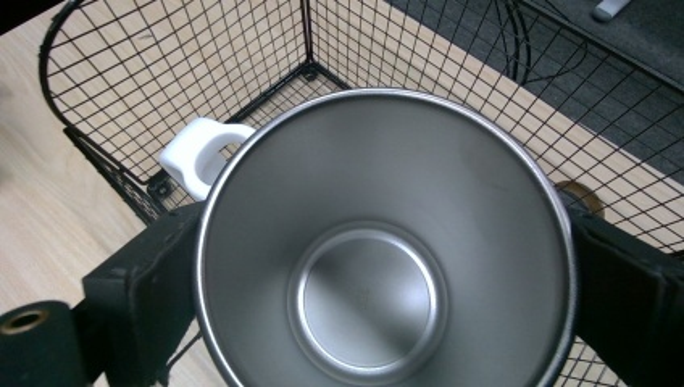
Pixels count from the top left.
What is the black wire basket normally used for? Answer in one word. Storage
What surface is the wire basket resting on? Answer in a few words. A light wooden surface
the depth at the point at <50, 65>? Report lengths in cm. ~35.6 cm
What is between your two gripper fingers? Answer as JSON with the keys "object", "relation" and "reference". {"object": "round silver metal container", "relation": "between", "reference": "gripper fingers"}
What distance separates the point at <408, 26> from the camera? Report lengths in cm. ~38.4 cm
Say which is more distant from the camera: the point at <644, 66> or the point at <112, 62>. the point at <112, 62>
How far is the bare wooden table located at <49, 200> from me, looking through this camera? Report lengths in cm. ~29.8 cm
